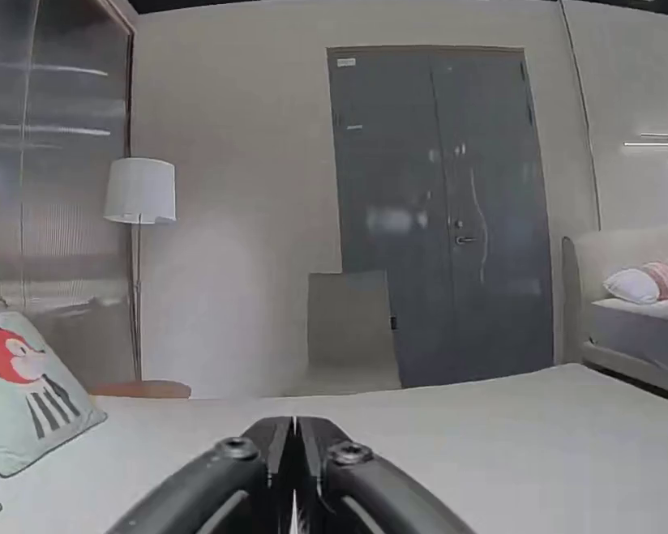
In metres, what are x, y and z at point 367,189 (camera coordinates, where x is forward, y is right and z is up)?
(2.921, 0.218, 0.497)

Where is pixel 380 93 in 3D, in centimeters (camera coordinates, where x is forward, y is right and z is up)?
(291.8, 32.1, 115.1)

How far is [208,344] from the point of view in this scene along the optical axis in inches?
110.65

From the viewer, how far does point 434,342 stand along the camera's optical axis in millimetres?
2966

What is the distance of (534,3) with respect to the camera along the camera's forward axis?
2.98m

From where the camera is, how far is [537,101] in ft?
9.78

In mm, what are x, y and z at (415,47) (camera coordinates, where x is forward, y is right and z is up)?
(2927, 584, 1513)

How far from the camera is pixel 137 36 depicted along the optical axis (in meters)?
2.81

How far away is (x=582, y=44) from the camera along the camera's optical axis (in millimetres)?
2969

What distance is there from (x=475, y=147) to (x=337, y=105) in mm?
974

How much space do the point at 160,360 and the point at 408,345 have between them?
159.5 centimetres

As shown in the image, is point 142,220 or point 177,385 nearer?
point 177,385

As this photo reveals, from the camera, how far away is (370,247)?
115.16 inches

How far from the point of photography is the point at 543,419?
0.98m

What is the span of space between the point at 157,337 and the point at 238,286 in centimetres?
62.3

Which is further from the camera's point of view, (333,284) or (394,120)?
(394,120)

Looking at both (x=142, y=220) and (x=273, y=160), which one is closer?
(x=142, y=220)

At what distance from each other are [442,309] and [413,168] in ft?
3.10

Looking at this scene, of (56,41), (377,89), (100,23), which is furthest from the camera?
(377,89)

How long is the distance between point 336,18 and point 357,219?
1425mm

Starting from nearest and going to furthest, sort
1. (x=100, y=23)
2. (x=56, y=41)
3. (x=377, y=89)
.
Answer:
1. (x=56, y=41)
2. (x=100, y=23)
3. (x=377, y=89)

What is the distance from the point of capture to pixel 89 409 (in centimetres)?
104.4

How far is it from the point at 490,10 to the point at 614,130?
130.2cm
